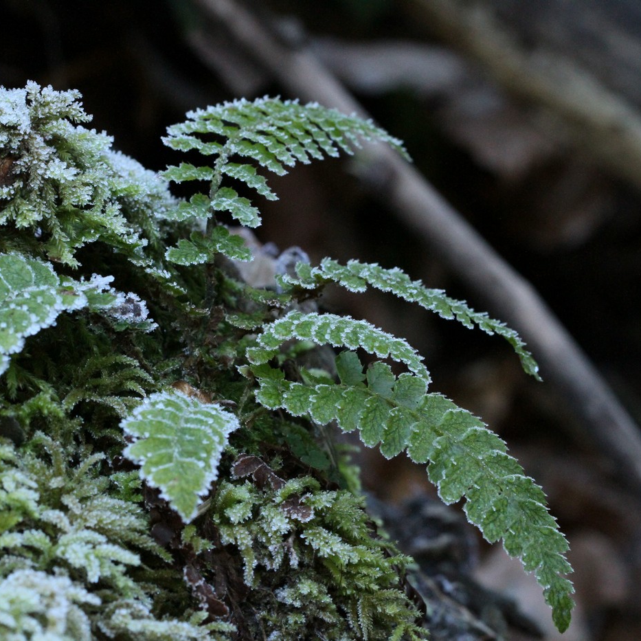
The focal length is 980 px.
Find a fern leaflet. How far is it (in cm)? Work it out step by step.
Location: (442, 451)
Opposite edges: (254, 352), (571, 569)
Size in the image = sqrt((571 - 254)^2 + (569 - 352)^2) = 384 px
Physical size: about 8.0 cm
Depth = focal length * physical size / size in the image = 980 * 8.0 / 384 = 20.4 cm
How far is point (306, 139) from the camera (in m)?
0.243
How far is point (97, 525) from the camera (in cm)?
19.6
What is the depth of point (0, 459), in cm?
19.8
